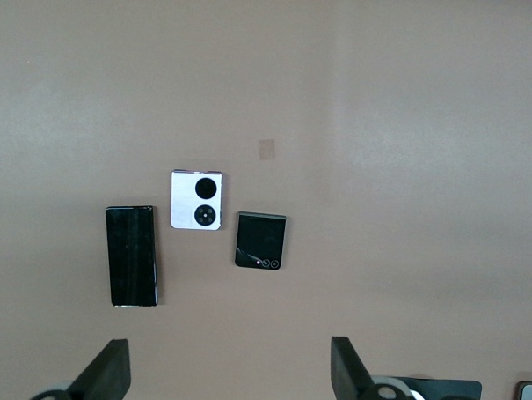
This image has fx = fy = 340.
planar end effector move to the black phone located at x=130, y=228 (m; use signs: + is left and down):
(0.18, -0.01)
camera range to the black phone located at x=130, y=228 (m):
0.52
